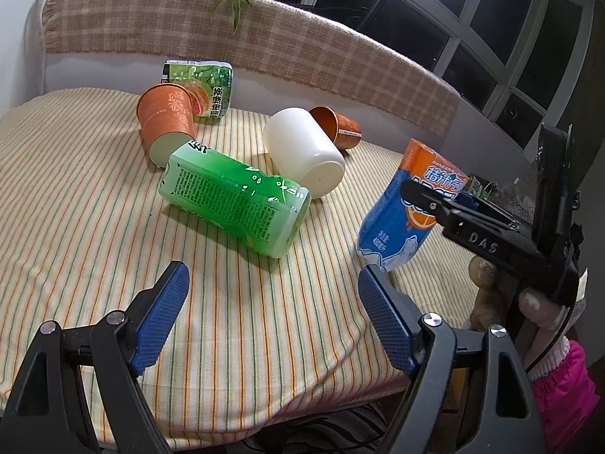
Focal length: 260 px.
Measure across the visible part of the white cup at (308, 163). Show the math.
Actual size ~ 11.3 cm
Edges: (272, 115), (330, 191)
Apparent size = sqrt((330 - 272)**2 + (191 - 115)**2) = 96 px
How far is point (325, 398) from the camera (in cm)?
14.7
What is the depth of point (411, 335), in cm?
6.6
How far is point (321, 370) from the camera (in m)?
0.158
